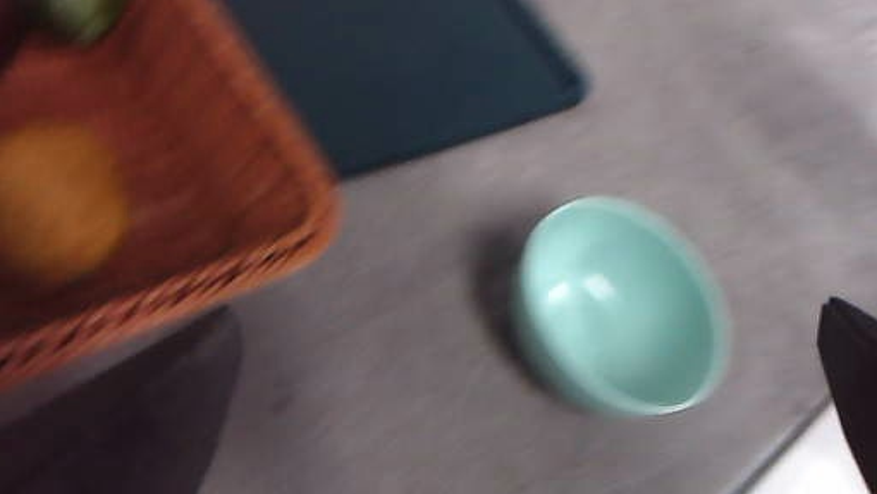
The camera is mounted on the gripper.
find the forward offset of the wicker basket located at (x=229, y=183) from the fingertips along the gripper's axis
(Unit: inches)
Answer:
9.5 inches
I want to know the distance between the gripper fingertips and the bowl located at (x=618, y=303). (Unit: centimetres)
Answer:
35.3 centimetres
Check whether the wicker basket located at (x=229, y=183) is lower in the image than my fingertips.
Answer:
no
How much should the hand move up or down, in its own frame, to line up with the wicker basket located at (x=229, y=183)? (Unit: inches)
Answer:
down by 3.2 inches
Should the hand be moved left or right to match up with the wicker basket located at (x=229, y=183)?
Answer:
left
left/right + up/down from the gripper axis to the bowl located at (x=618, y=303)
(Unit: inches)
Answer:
right by 1.9 inches, then down by 7.3 inches
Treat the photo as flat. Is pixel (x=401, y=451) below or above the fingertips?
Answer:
below
